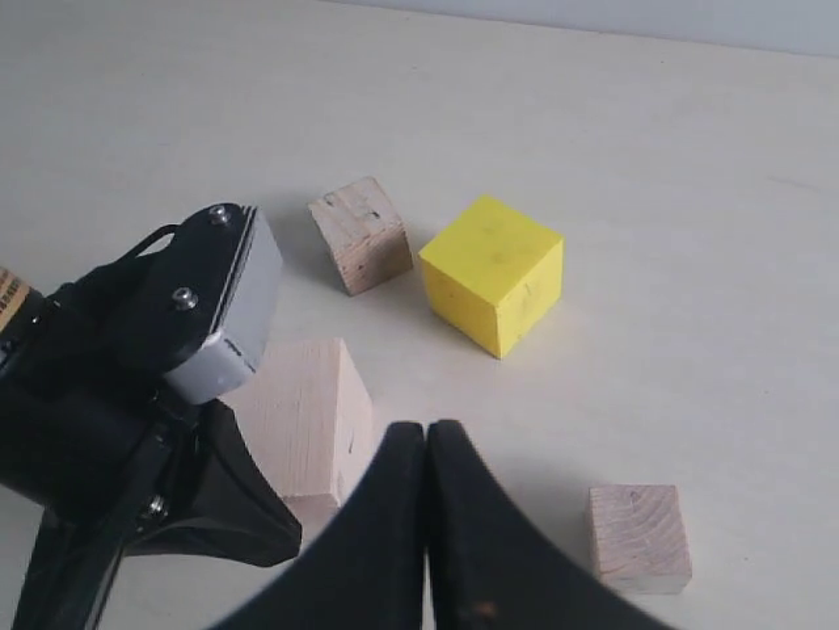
the smallest cube at (x=639, y=538) depth value: 286mm
the smallest cube at (x=639, y=538) - width: 40mm
the yellow cube at (x=493, y=265) grip opening: 81mm
